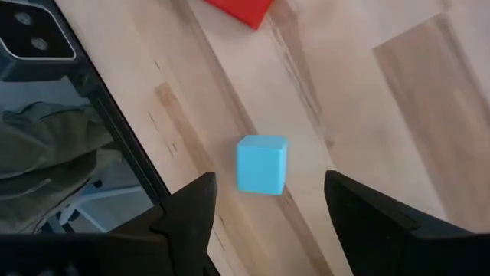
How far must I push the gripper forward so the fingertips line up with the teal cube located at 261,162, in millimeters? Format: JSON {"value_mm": 40}
